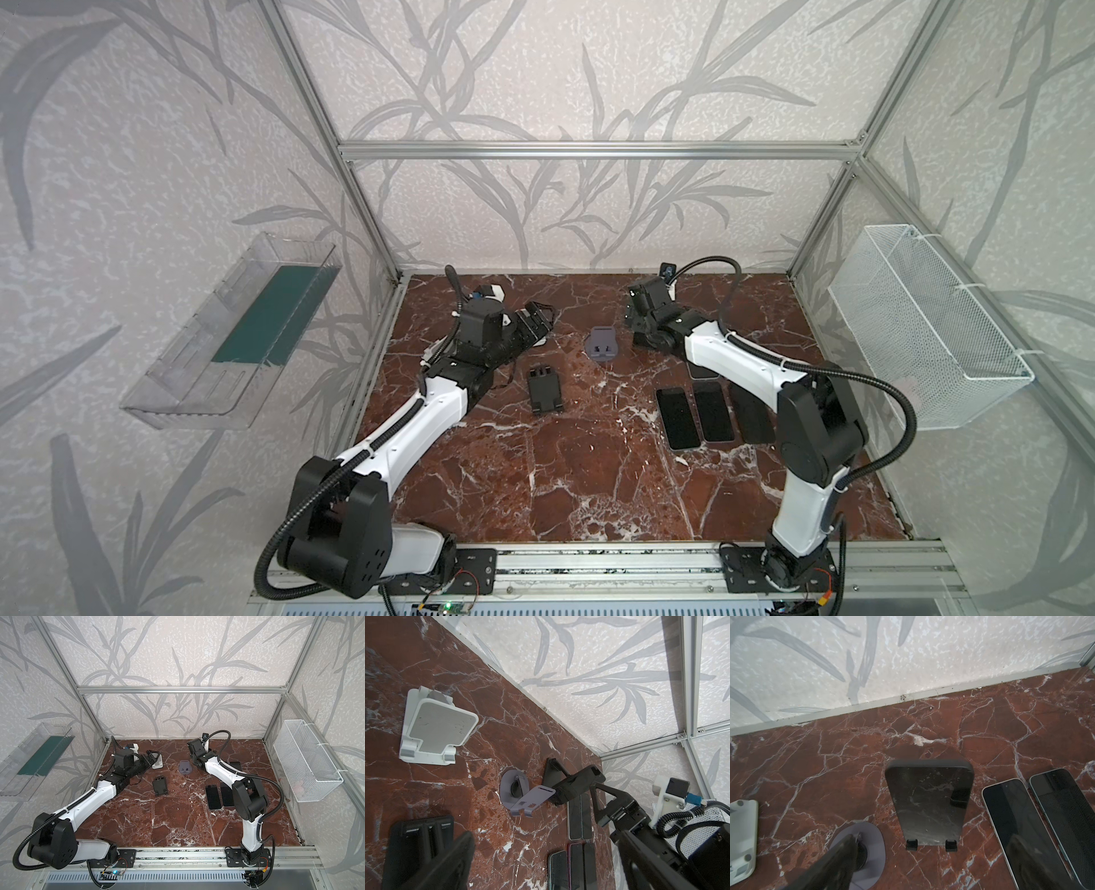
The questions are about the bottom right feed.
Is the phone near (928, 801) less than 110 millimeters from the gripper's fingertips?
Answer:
yes
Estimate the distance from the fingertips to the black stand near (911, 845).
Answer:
roughly 13.6 centimeters
